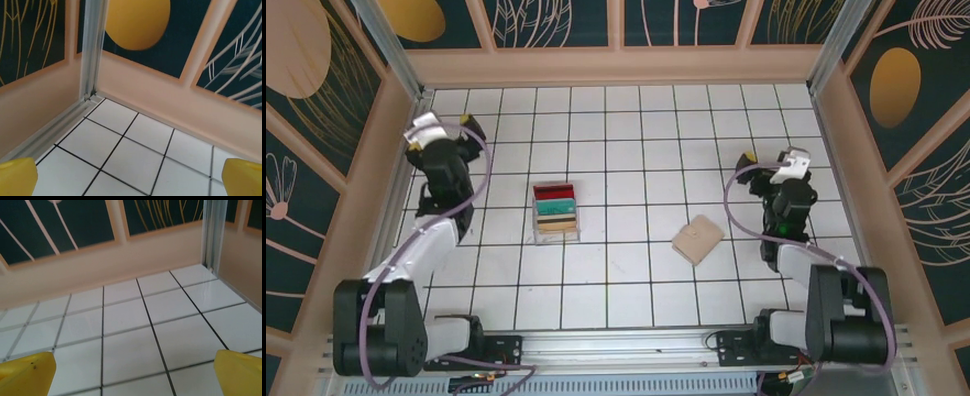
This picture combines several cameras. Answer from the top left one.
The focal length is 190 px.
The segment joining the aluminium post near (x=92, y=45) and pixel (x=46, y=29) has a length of 5.5 inches.
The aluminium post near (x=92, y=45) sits 18.5 inches from the camera.
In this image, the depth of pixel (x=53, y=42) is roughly 14.5 inches.
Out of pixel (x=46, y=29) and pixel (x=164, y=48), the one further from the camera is pixel (x=164, y=48).
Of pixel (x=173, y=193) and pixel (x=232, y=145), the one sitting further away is pixel (x=232, y=145).
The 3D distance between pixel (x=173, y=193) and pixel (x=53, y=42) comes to 14.3 inches.
